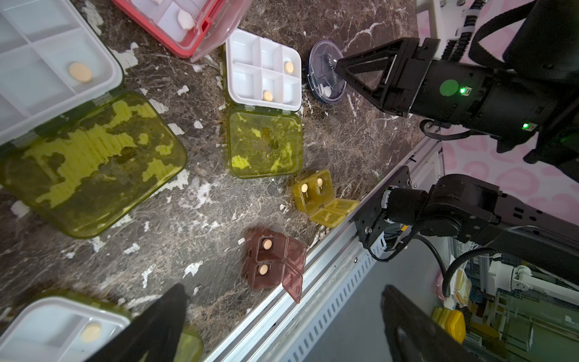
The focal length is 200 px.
From the wrist camera, does the brown pillbox at column 266, row 260 show up left or right of the gripper?

left

left or right for the olive pillbox at column 313, row 191

right

